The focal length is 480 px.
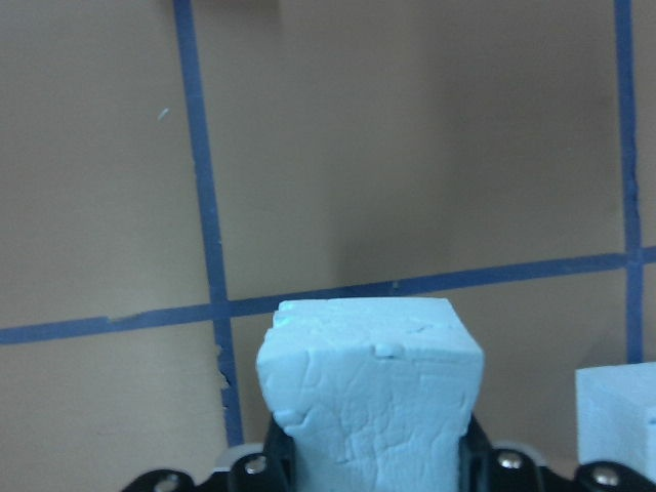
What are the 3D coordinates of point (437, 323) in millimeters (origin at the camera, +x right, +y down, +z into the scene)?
(32, 23, 145)

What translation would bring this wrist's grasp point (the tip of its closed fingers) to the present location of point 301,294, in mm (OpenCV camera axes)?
(-29, -31, 112)

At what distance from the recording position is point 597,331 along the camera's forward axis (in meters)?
0.28

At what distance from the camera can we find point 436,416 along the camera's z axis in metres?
0.13

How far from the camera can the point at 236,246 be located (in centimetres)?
26.9

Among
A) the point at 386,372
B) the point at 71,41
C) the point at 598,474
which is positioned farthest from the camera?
the point at 71,41

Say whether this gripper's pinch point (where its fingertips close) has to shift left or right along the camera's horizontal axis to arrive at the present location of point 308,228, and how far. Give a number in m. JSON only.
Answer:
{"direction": "left", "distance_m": 0.025}

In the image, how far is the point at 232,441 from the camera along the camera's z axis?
27.8 cm

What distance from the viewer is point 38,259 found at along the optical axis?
0.27 meters

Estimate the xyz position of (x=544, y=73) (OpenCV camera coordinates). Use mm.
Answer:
(120, -98, 267)

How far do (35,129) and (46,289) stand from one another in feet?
0.29

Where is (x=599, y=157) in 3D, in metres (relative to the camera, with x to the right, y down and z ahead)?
(0.153, -0.052, 0.271)

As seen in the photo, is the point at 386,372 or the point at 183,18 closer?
the point at 386,372

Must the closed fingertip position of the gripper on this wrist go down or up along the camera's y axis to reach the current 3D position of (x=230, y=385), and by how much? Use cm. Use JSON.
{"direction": "down", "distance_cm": 2.2}

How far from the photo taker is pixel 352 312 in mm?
158

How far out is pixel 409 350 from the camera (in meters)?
0.12

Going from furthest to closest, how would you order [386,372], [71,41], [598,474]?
[71,41] → [386,372] → [598,474]

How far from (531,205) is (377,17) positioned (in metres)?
0.14

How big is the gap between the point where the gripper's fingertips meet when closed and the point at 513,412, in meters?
0.16

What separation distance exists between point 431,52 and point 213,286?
0.18 m

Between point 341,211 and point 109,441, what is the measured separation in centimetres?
19.0

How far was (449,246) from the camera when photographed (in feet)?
0.90

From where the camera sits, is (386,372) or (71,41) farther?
(71,41)

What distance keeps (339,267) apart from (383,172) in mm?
59

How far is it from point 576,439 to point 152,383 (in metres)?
0.25

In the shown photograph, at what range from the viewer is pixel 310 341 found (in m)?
0.13
